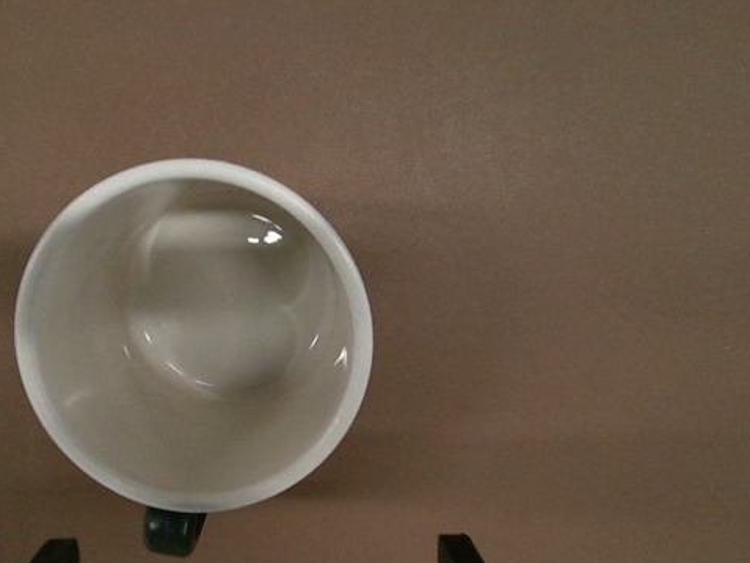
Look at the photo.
For my lab report, what is the width of the white mug in cm?
Answer: The real width of the white mug is roughly 9.6 centimeters.
what is distance of the white mug to the camera
I need it in cm.
Answer: The camera is separated from the white mug by 24.7 centimeters.
